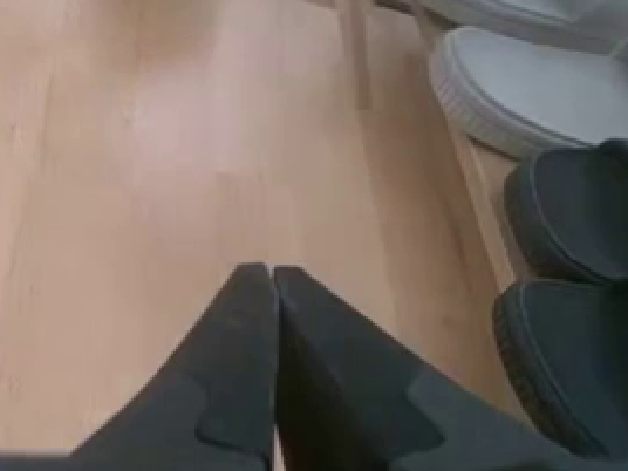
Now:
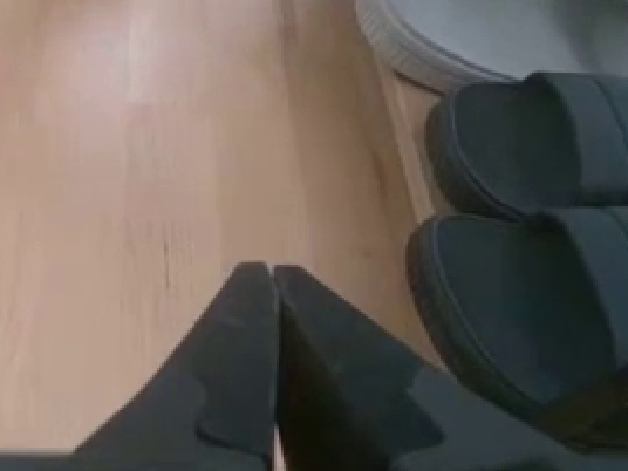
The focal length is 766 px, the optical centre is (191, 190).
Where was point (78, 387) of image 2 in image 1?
hidden
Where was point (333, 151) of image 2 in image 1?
[410, 215]
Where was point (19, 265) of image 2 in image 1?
[117, 324]
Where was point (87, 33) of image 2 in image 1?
[173, 101]
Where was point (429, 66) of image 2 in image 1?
[506, 132]
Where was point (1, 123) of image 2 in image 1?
[96, 186]
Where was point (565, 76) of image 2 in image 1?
out of view
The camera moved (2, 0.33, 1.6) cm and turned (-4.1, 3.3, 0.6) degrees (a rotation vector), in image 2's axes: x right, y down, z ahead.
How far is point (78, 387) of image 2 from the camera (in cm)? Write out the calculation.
In image 1: hidden, so can't triangulate
Depth by eye ≈ 29.1 cm
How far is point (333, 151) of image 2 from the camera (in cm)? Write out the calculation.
In image 1: (410, 215)
Lens distortion: small
With the camera's turn undone = (410, 215) rotated by (4.1, -3.3, -0.6) degrees = (363, 158)
Parallax in x = 363 - 333 = 30 px
Pixels from centre = 363 - 191 = 172 px
Depth = (focal length * move right - pixels from centre * move ahead) / parallax = (766 * 2 - 172 * 1.6) / 30 = (1532 - 275.2) / 30 = 1256.8 / 30 = 41.9 cm
